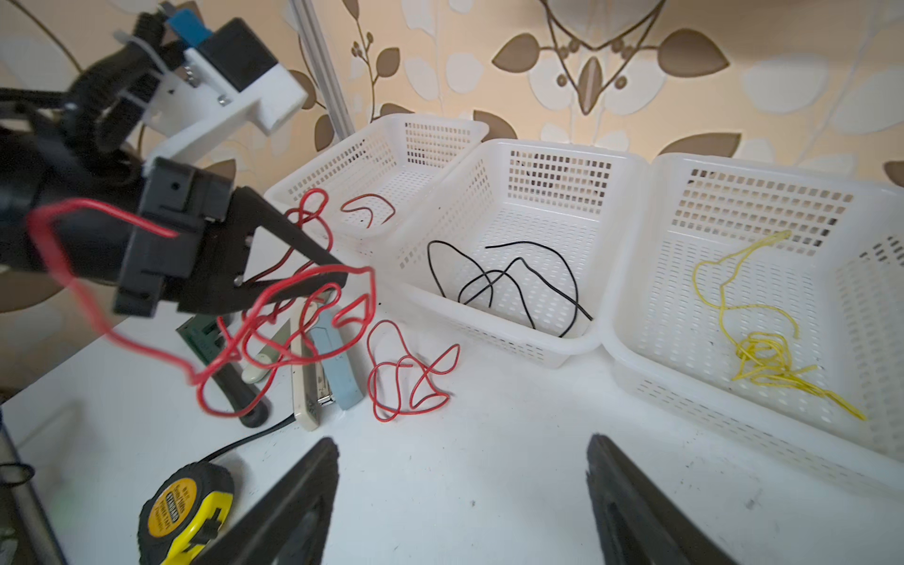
Based on the image, should the gripper go right or left to line up with the black tool handle @ (240, 393)?

left

Is the yellow tape measure @ (180, 520) positioned right of where the gripper is? Answer yes or no.

no

The yellow tape measure @ (180, 520) stays where it is. Does the black tool handle @ (240, 393) need to move up or down in the image to get there?

down

With a forward move of 50 centimeters, do the fingertips end up beyond where they'd be level with the black tool handle @ (240, 393)? Answer yes or no.

yes

Would the fingertips move past the yellow tape measure @ (180, 520) with the gripper advancing 20 centimeters? Answer yes or no.

yes

